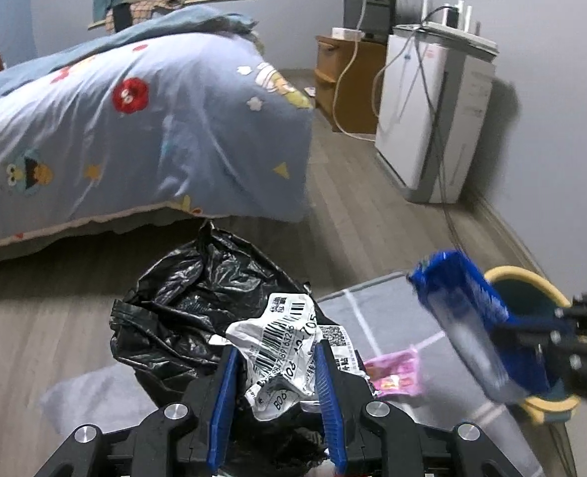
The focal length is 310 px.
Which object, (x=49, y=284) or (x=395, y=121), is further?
(x=395, y=121)

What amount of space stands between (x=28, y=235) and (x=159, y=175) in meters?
0.434

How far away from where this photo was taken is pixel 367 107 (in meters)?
1.430

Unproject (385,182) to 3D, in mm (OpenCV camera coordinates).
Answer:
(356, -223, 1142)

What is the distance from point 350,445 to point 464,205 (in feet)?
3.975

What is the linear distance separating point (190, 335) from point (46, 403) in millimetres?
356

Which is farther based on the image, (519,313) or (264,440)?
(519,313)

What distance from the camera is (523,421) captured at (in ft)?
0.838

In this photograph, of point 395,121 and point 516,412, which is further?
point 395,121

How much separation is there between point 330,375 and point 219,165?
0.517 m

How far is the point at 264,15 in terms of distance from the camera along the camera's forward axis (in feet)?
7.814

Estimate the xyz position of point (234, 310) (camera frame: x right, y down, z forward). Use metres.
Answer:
(-0.028, 0.034, 0.140)

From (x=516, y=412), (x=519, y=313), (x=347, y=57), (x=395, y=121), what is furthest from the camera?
(x=347, y=57)

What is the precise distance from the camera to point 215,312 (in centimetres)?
14.0

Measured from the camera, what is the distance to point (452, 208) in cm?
104.0

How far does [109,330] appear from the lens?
0.593 metres

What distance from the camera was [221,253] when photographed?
0.167 m

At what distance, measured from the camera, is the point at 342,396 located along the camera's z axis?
8.1 cm

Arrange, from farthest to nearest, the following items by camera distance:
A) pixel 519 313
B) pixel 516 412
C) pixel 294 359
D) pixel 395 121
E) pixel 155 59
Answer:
pixel 395 121 → pixel 155 59 → pixel 519 313 → pixel 516 412 → pixel 294 359

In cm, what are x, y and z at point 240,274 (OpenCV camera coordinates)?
(-2.7, 1.8, 15.6)

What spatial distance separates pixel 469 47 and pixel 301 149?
678 mm

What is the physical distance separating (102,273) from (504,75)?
4.597 ft

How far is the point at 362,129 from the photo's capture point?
1515mm
